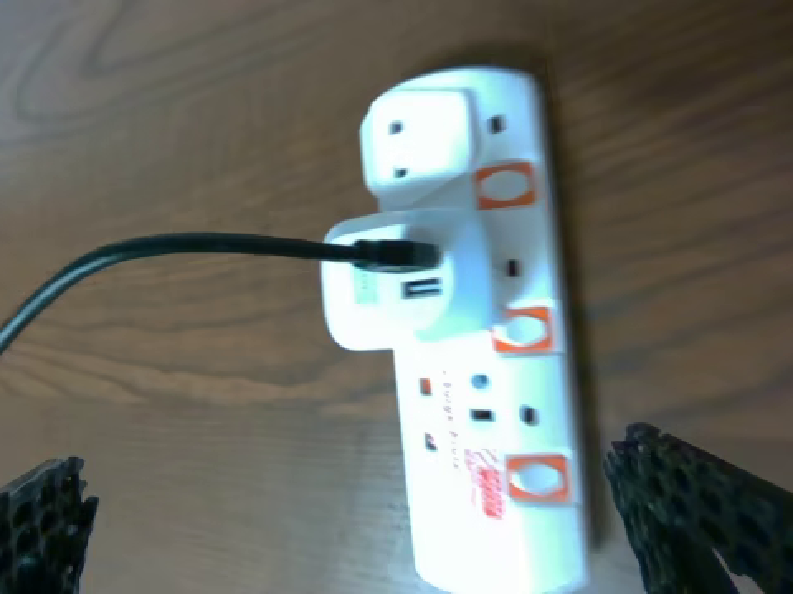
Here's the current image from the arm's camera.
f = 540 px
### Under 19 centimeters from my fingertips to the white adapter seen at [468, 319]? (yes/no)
yes

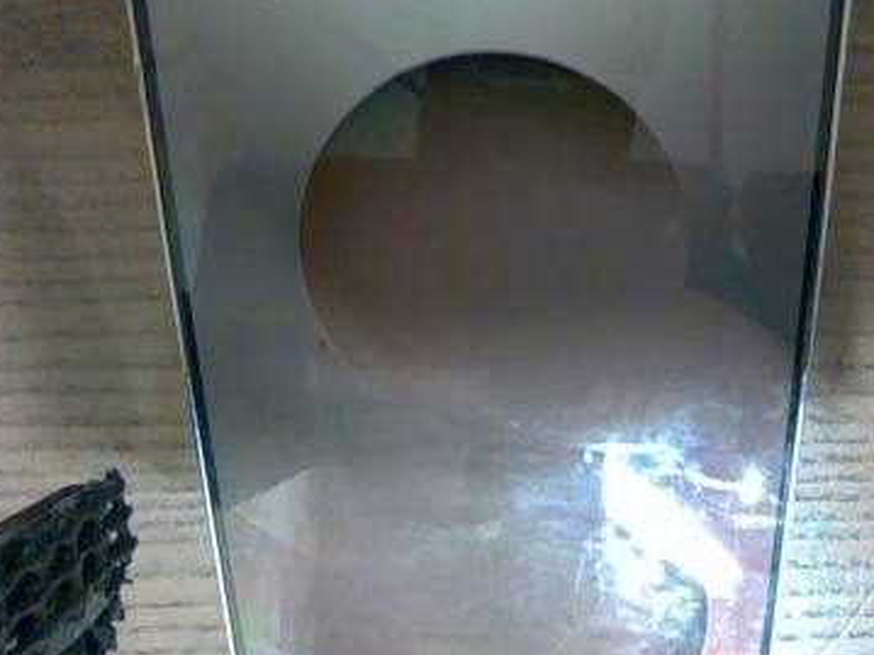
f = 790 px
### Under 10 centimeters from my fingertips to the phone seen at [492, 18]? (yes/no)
yes

